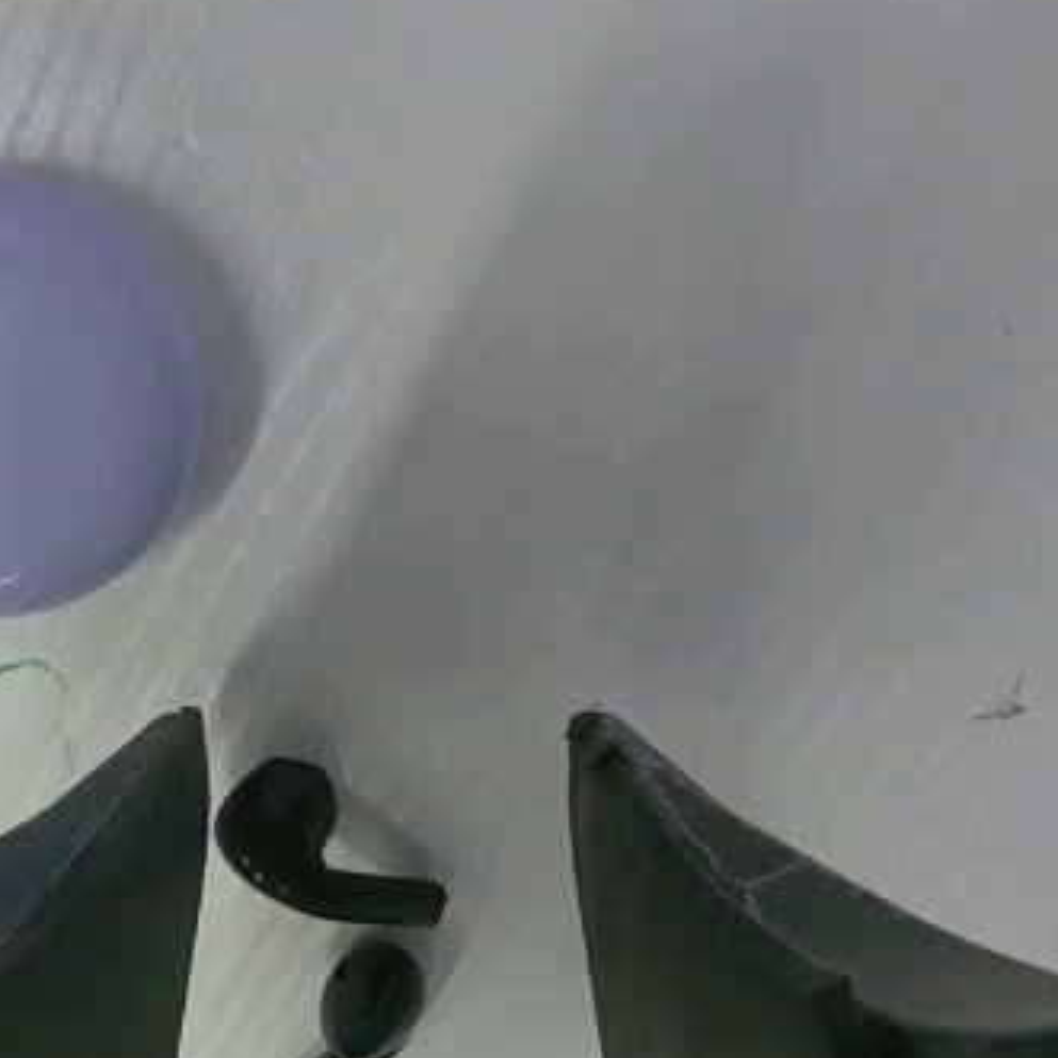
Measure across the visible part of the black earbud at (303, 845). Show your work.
Actual span ≈ 2.7 cm
Edges: (240, 782), (382, 924)
Span in the image = √((382 - 240)² + (924 - 782)²) = 201 px
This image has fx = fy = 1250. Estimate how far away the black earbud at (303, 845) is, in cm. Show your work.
Depth = focal length · actual span / span in the image = 1250 · 2.7 / 201 = 16.8 cm
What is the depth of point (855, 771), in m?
0.160
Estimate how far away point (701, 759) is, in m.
0.160
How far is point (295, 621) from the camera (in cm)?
15.6
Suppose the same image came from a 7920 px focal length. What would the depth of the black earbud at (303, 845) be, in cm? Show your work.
Depth = focal length · actual span / span in the image = 7920 · 2.7 / 201 = 106.4 cm
